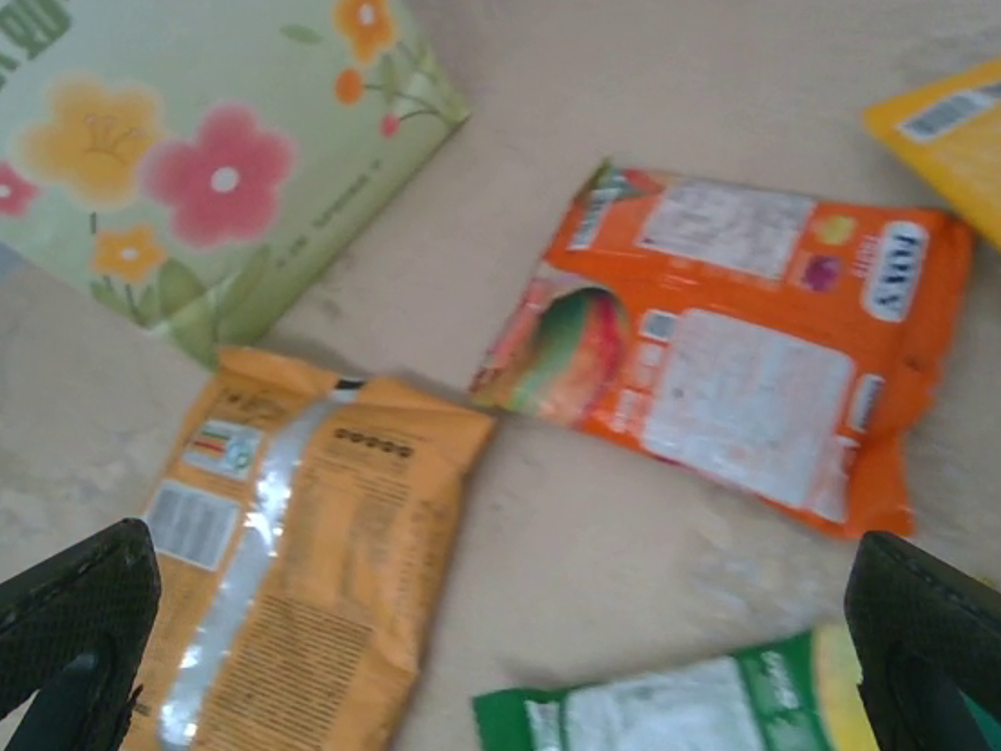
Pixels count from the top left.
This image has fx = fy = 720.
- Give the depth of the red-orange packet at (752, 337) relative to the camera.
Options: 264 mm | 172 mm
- 264 mm
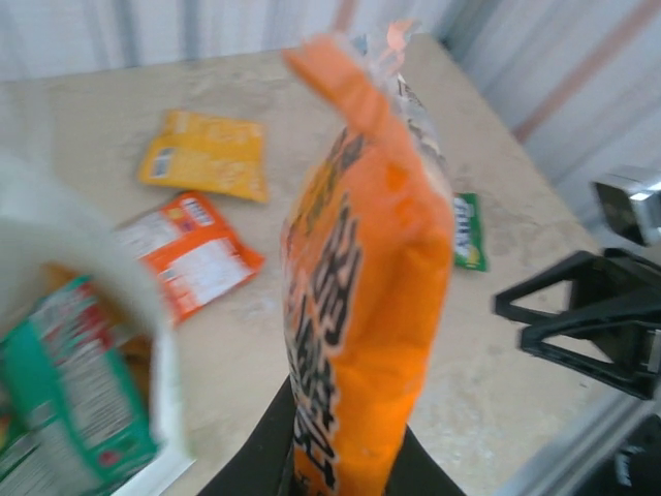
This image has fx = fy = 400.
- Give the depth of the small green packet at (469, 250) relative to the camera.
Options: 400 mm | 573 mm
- 573 mm
